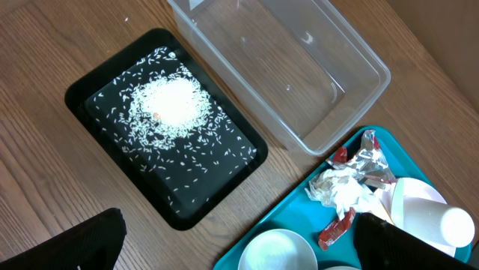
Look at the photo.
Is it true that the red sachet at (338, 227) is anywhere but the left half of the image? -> yes
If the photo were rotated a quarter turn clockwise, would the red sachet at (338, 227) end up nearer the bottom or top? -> bottom
